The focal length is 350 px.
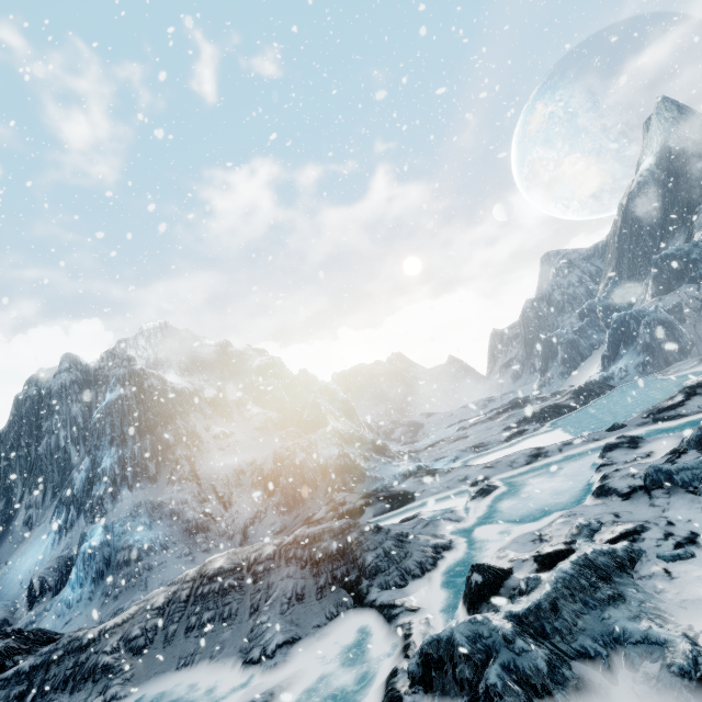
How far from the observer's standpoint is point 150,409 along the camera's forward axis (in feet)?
108

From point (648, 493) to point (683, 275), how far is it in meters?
39.3

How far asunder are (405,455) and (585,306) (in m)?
40.3

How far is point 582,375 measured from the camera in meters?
40.7

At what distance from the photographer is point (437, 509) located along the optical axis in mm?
14594

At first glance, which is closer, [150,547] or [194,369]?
[150,547]

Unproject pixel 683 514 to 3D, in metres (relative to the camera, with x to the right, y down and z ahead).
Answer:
(6.20, 3.05, 6.54)

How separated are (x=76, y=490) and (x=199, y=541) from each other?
1552 centimetres

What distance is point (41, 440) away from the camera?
36156mm

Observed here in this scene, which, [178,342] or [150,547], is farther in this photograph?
[178,342]

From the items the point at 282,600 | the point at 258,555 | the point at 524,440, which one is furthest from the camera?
the point at 524,440

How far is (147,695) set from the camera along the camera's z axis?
25.8 feet

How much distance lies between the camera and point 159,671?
27.8 feet

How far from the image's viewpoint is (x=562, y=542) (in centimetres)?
668

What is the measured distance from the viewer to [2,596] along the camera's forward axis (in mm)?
24391

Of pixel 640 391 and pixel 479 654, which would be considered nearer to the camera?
pixel 479 654

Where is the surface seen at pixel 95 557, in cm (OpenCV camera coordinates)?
(-1359, 1102, 1870)

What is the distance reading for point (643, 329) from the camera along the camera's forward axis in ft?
106

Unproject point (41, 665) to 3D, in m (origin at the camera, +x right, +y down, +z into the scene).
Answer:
(-8.17, 8.28, 9.25)

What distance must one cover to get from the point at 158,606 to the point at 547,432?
69.3 feet

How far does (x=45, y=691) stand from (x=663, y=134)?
79.8 metres

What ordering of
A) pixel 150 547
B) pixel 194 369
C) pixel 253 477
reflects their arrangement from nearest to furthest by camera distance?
pixel 150 547, pixel 253 477, pixel 194 369

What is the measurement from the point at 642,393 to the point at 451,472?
1633cm
